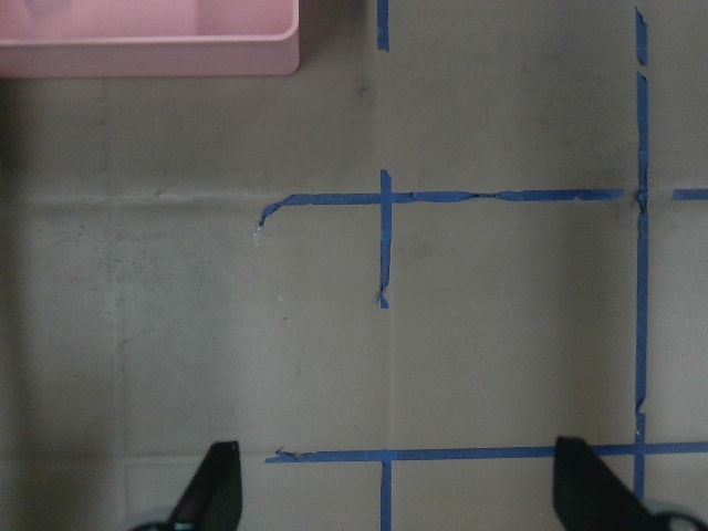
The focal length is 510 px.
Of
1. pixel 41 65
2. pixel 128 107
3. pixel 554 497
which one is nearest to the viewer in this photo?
pixel 554 497

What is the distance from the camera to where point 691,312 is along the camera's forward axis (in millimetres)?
481

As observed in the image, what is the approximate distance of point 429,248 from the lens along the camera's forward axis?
475 mm

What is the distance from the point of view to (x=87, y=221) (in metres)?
0.469

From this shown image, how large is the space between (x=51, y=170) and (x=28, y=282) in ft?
0.343

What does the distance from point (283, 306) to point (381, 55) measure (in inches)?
9.66

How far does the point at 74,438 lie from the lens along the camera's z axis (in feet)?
1.566

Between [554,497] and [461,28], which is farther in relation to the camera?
[461,28]

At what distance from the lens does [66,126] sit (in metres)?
0.465

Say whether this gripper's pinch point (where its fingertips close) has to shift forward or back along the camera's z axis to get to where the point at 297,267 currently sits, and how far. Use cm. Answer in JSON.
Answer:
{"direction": "forward", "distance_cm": 31.4}

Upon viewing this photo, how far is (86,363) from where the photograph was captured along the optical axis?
47.5 centimetres

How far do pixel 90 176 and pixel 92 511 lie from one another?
0.313 meters

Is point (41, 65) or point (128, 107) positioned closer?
point (41, 65)

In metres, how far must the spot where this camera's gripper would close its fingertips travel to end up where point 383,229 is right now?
0.327

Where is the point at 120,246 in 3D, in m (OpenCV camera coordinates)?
(-0.216, -0.018, 0.471)

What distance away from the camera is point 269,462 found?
481mm

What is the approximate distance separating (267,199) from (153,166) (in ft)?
0.352

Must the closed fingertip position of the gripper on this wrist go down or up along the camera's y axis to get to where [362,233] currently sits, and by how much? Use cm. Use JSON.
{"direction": "up", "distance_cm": 8.7}

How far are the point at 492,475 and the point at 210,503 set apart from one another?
42.7 centimetres

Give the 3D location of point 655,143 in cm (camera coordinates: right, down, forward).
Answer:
(27.7, -11.3, 47.5)

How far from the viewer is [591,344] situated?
48.1cm

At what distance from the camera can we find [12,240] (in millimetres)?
469

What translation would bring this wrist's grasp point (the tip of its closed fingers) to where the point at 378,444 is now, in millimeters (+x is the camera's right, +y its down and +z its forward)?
(9, 110, 322)

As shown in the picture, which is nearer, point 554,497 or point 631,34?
point 554,497

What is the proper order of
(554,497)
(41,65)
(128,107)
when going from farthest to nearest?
1. (128,107)
2. (41,65)
3. (554,497)

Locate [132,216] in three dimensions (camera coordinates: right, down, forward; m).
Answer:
(-0.205, -0.045, 0.470)
